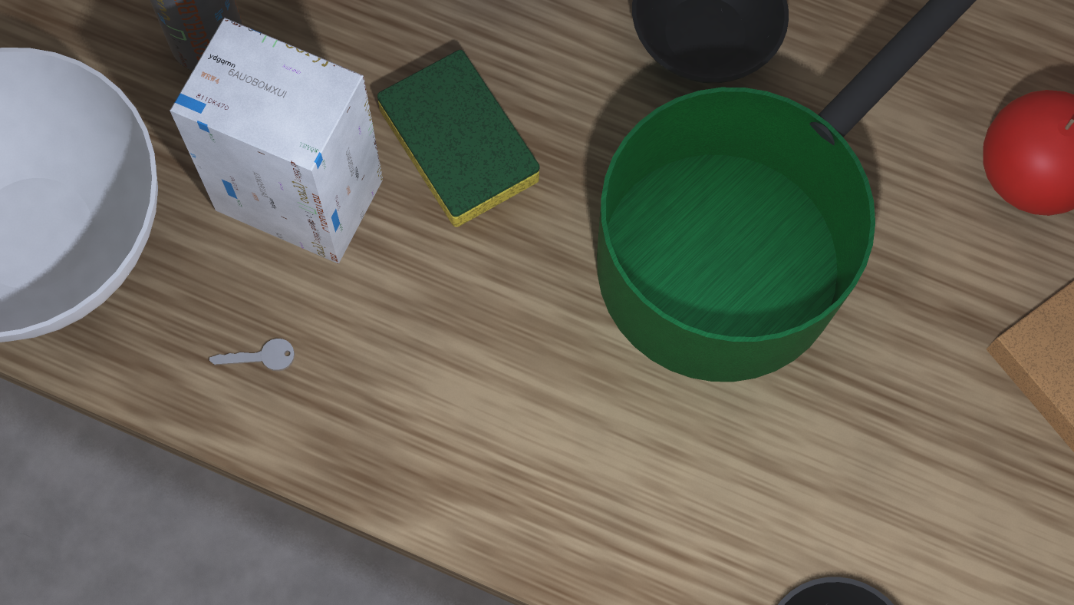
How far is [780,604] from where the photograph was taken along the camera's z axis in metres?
0.907

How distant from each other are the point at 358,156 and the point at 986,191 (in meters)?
0.432

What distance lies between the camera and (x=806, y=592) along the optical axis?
918 mm

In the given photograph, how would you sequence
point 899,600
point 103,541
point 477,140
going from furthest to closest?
point 103,541 > point 477,140 > point 899,600

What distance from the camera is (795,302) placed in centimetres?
104.9

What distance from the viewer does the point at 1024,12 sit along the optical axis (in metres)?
1.128

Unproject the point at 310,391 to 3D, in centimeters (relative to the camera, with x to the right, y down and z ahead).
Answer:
(-14.8, 5.8, 102.7)

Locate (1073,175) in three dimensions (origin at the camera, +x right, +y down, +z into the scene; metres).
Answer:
(0.346, -0.082, 1.014)

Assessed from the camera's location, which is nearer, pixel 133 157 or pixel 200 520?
pixel 133 157

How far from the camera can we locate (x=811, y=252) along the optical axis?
3.480 ft

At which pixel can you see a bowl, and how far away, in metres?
(711,35), 1.113 metres

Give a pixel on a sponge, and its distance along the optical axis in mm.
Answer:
(459,137), 1061 mm

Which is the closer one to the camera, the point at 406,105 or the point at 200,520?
the point at 406,105

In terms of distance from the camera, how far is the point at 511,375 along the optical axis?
103.3 centimetres

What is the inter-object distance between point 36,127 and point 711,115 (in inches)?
17.85

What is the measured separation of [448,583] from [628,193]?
0.951 m

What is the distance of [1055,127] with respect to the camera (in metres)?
1.014

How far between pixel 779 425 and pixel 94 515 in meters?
1.159

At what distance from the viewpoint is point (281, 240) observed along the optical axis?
106.1 cm
